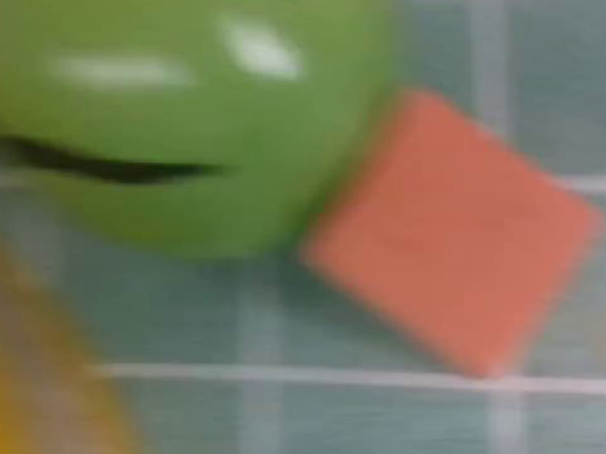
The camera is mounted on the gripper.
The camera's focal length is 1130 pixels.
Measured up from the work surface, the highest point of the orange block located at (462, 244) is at 36 mm.
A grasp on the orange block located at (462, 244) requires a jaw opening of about 36 mm.
